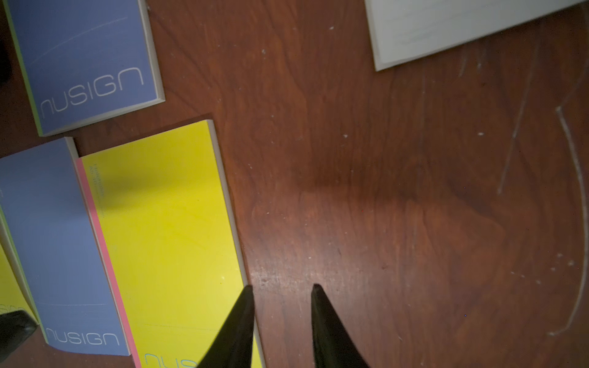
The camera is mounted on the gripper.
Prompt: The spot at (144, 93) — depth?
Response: approx. 6.0 inches

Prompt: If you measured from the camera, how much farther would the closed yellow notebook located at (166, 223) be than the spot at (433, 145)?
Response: approx. 2.2 inches

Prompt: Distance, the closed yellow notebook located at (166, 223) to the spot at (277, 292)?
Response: approx. 4.1 inches

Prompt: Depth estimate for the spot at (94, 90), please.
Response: approx. 6.3 inches

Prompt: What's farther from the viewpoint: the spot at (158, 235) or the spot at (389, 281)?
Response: the spot at (158, 235)

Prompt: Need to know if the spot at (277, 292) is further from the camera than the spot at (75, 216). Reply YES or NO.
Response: NO

